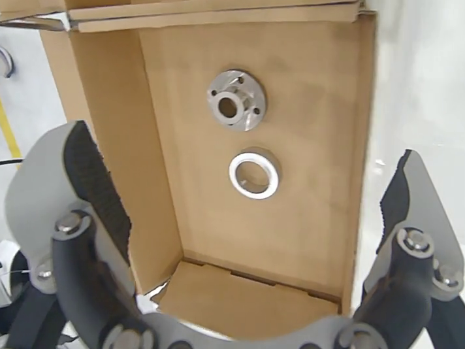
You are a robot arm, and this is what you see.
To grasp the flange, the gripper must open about 4.7 cm.
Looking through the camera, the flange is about 25.7 cm away.
